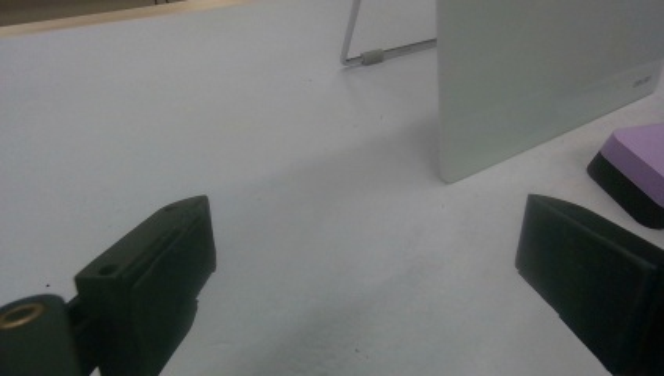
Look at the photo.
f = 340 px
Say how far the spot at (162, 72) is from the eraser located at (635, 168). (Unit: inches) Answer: The distance is about 12.5in.
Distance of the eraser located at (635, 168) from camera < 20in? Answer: Yes.
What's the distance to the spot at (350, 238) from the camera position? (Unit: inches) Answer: 6.6in, roughly.
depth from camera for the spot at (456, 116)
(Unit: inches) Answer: Estimated at 6.9in.
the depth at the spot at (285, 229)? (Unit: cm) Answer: 16.9cm or so.
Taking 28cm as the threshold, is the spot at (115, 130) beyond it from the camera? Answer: No.
